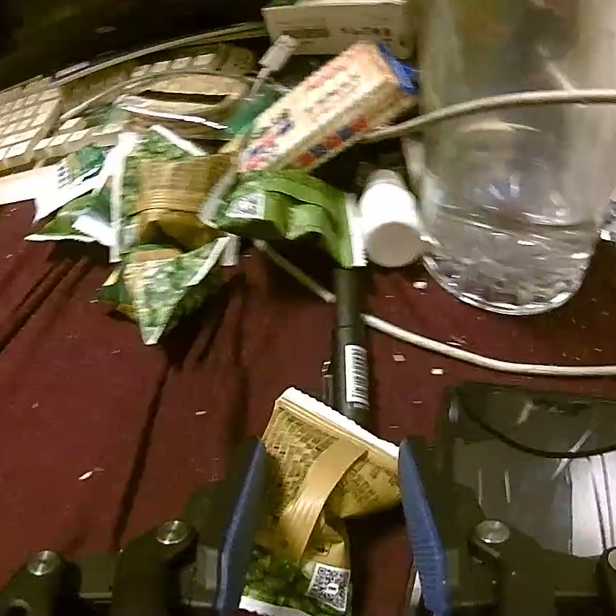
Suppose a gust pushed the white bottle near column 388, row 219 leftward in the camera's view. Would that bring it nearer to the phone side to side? no
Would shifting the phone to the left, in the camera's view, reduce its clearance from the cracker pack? yes
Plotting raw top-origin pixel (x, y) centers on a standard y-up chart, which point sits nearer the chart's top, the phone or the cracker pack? the phone
